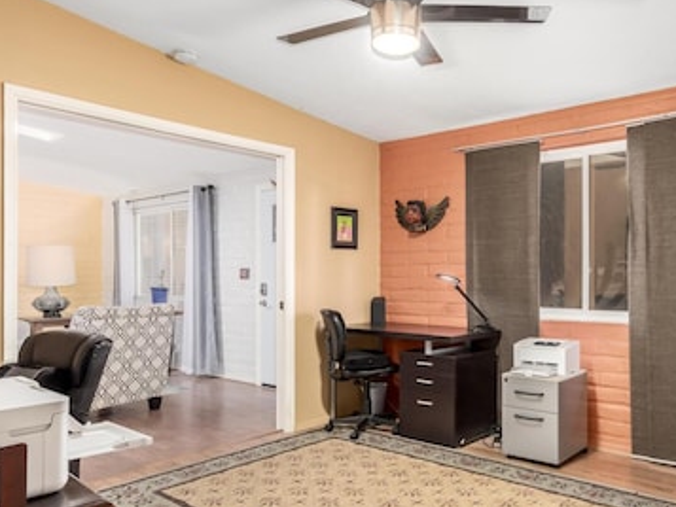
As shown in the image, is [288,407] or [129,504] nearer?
[129,504]

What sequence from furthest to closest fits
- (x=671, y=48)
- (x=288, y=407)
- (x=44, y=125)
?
(x=44, y=125) → (x=288, y=407) → (x=671, y=48)

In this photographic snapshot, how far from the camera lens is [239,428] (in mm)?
4534

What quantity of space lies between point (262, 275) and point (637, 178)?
403 cm

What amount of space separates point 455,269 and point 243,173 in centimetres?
301

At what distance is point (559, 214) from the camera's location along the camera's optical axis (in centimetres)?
388

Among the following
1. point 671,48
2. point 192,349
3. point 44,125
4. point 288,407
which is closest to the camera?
point 671,48

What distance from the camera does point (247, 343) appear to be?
21.3 ft

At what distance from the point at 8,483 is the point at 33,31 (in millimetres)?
2940

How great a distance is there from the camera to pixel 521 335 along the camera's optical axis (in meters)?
3.95

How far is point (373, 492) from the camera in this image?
10.1 feet

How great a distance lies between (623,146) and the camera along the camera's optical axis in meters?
3.50

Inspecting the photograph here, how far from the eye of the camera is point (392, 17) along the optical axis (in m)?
2.21

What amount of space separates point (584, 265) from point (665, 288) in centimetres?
64

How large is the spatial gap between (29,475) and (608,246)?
336 centimetres

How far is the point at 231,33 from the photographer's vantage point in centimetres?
347

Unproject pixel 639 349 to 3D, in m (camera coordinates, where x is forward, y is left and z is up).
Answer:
(3.29, -1.84, -0.59)

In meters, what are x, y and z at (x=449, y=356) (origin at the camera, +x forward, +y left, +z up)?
(3.83, -0.76, -0.70)

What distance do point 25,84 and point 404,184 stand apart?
263 centimetres

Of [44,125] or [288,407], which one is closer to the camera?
[288,407]

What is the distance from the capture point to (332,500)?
3.01 meters

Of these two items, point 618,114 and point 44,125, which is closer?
point 618,114

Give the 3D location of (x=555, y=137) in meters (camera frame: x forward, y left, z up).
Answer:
(3.84, -1.51, 0.81)
